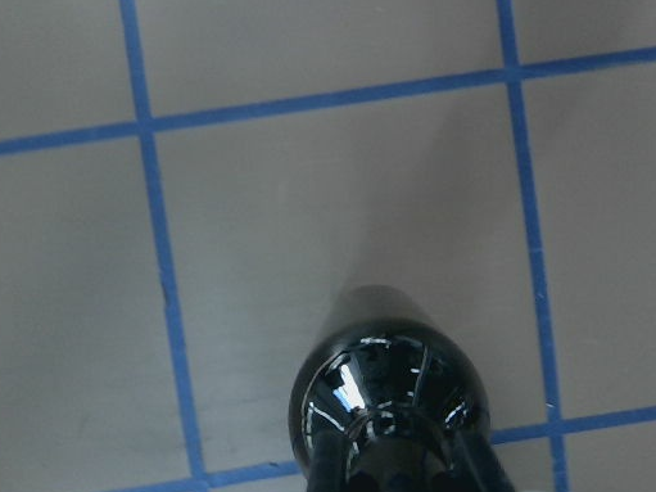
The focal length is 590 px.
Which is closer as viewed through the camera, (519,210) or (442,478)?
(442,478)

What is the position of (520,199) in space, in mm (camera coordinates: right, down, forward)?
(127, -31, 387)

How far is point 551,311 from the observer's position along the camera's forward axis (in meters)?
0.390

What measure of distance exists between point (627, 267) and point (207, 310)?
0.280 metres

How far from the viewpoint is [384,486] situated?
13.5 centimetres

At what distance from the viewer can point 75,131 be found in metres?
0.390

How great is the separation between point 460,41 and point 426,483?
1.037ft

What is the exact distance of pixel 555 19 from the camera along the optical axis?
0.381 metres

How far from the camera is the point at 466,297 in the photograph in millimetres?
390

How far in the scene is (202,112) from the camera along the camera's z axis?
0.388 m

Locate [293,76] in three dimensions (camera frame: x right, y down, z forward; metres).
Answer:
(-0.022, -0.109, 0.386)

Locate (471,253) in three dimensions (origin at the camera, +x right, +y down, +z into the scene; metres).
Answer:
(0.095, 0.005, 0.389)

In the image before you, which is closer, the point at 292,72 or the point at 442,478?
the point at 442,478

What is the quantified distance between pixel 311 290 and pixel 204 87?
0.148 meters

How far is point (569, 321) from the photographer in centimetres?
39.0

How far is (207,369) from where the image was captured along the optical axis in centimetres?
39.6

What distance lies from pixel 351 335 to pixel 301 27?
250 mm

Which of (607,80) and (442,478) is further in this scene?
(607,80)

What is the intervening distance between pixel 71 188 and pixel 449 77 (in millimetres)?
255

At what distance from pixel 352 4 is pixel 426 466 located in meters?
0.318

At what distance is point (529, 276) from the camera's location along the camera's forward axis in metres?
0.389
